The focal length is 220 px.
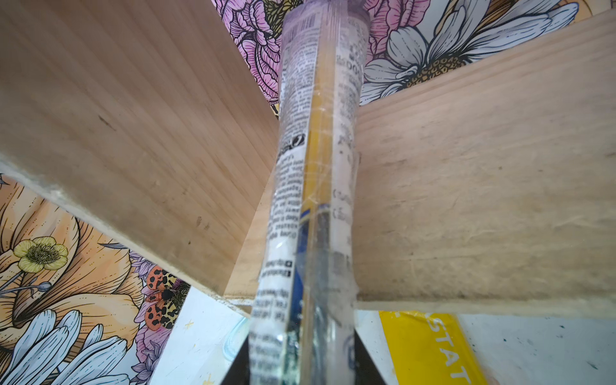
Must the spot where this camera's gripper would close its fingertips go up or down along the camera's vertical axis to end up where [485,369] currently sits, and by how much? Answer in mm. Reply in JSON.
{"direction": "down", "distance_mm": 110}

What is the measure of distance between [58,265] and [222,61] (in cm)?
47.0

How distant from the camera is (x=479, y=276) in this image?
0.312 feet

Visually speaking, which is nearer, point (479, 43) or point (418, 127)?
point (418, 127)

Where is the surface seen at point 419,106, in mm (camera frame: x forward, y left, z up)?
(191, -104, 81)

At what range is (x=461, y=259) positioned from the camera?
10.2 centimetres

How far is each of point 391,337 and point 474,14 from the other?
40.5 cm

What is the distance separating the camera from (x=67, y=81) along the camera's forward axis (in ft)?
0.336

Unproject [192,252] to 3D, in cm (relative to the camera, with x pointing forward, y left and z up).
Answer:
(14.4, 7.3, -3.1)

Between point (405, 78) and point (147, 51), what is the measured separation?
35.1cm

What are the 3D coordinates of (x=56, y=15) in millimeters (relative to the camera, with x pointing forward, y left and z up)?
(103, 117, 84)

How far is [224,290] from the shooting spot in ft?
0.531

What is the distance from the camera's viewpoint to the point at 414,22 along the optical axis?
0.983 ft

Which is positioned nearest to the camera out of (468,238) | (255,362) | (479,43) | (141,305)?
(255,362)

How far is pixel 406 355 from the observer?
237 mm

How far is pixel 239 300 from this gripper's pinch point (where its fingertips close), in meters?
0.077

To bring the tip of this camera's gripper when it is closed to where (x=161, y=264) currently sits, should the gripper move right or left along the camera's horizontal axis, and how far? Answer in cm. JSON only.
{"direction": "left", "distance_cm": 8.5}

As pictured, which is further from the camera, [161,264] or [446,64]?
[446,64]

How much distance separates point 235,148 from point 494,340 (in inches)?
12.93

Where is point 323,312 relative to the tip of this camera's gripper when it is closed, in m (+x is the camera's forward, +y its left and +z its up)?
(-0.029, -0.007, 0.020)

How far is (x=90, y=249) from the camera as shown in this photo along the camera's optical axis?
43.4cm

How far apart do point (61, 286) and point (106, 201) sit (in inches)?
17.93

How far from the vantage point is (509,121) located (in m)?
0.138

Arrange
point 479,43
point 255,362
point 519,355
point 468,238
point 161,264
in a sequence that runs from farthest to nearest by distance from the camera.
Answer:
point 479,43
point 519,355
point 161,264
point 468,238
point 255,362

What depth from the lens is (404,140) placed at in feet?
0.566

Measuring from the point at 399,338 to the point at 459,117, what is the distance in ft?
0.738

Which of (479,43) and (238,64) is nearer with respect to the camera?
(238,64)
